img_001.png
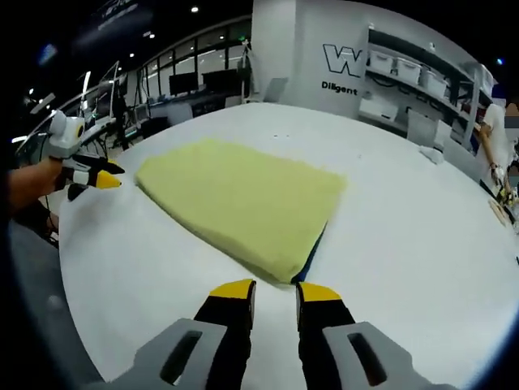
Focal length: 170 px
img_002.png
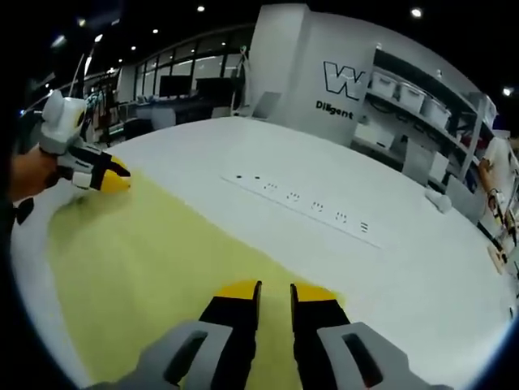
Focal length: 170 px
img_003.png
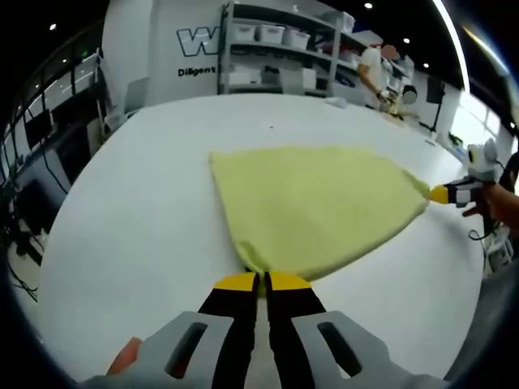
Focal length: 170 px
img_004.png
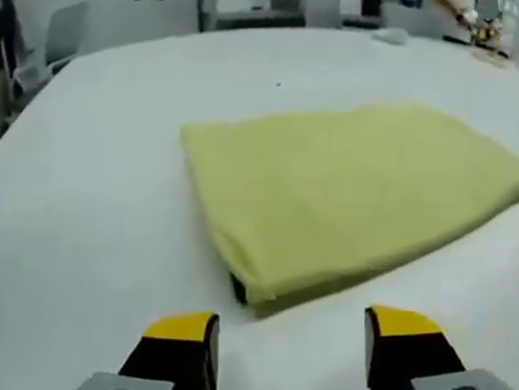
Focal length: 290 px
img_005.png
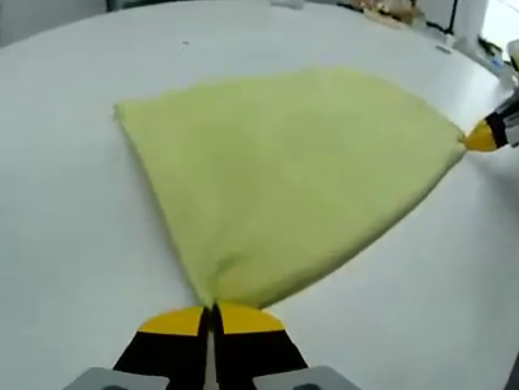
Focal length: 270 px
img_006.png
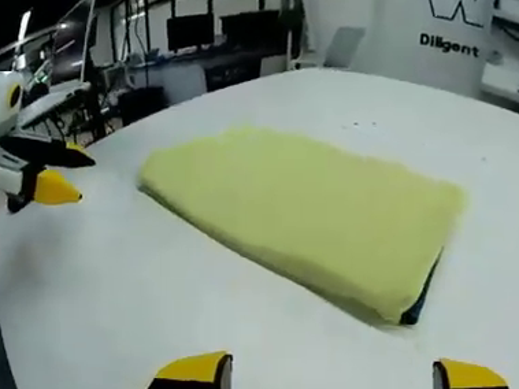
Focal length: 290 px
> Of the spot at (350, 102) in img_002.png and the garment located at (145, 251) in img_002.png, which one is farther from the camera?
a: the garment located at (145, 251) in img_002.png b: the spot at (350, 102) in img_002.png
b
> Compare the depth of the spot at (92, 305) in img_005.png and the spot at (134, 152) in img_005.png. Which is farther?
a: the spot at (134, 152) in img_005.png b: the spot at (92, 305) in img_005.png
a
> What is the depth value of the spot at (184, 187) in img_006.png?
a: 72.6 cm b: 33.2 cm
b
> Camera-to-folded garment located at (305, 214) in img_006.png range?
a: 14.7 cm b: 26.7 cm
b
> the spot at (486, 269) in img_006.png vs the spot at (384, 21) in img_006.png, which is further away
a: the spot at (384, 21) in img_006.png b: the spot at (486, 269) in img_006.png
a
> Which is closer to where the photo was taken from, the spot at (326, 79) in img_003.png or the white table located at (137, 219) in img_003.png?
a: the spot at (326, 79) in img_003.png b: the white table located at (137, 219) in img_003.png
b
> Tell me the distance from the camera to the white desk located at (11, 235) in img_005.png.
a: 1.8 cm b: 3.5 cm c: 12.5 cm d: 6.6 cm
c
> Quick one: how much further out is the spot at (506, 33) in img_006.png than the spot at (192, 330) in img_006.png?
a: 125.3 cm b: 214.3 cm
a
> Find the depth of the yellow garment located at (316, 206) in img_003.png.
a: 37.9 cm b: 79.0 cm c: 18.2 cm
c
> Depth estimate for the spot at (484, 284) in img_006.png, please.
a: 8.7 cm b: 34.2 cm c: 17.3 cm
c
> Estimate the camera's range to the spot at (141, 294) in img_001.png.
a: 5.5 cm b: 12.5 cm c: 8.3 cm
b
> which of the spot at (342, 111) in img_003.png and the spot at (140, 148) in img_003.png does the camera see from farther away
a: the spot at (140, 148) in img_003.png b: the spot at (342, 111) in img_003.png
b
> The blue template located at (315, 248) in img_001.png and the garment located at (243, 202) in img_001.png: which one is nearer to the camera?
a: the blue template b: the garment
a
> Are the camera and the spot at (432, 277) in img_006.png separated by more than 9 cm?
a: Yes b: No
a
